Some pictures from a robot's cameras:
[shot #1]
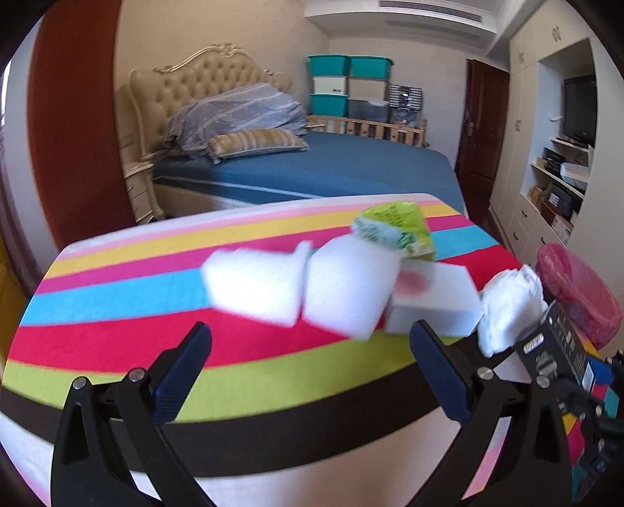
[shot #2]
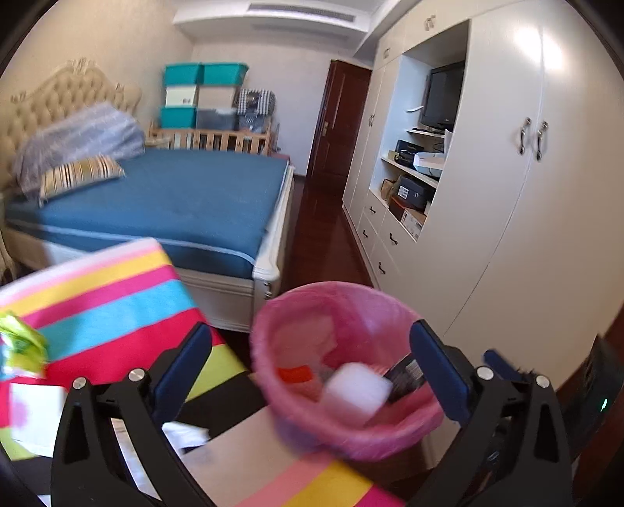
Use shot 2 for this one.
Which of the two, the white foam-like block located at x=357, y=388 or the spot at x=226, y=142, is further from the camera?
the spot at x=226, y=142
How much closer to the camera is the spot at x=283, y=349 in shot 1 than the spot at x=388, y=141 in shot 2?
1561 millimetres
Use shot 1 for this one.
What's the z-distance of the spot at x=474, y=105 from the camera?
2419 millimetres
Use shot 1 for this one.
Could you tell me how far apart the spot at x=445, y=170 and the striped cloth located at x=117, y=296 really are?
1630 millimetres
